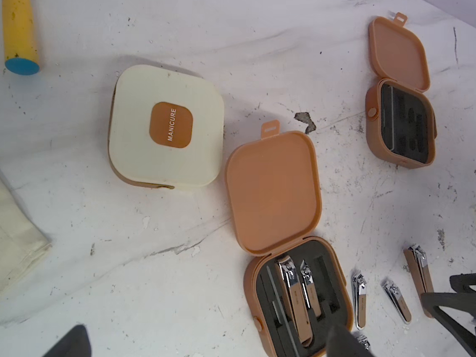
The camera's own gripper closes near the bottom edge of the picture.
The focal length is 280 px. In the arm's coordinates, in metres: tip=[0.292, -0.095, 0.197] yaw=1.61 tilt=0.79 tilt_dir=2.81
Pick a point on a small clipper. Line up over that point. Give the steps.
Small clipper: at (393, 292)
Where the gripper would land: (147, 290)
Error right in the picture ≈ 0.304 m
Error up in the picture ≈ -0.013 m
Picture right, in the arm's axes = (cos(yaw), sin(yaw)) = (cos(1.61), sin(1.61)) = (-0.039, 0.999)
Picture up, in the arm's axes = (-sin(yaw), cos(yaw)) = (-0.999, -0.039)
Move = error right × picture right + error up × picture up = 0.304 × (-0.039, 0.999) + (-0.013) × (-0.999, -0.039) = (0.001, 0.304) m
New position = tip + move = (0.292, -0.095) + (0.001, 0.304) = (0.293, 0.209) m
Length of the move = √(0.001² + 0.304²) = 0.304 m
Lined up before the move (within 0.02 m)? 0.304 ≥ 0.02, so no
